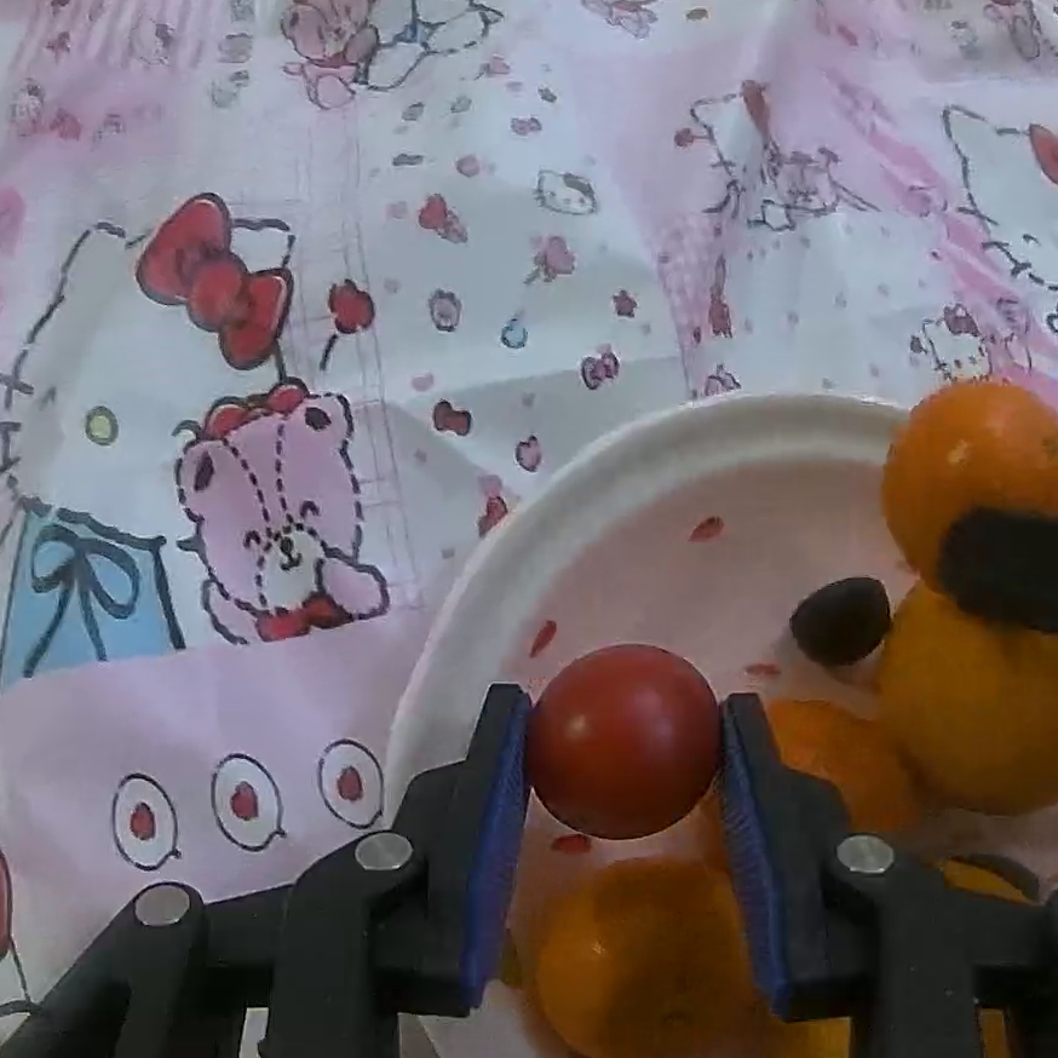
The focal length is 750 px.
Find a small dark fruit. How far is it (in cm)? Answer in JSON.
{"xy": [838, 622], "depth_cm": 16.3}
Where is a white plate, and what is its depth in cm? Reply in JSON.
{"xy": [479, 617], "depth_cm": 14.2}
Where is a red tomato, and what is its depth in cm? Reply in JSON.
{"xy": [624, 739], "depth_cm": 10.6}
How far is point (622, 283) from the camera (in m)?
0.178
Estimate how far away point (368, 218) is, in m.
0.176
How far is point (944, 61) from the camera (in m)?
0.265
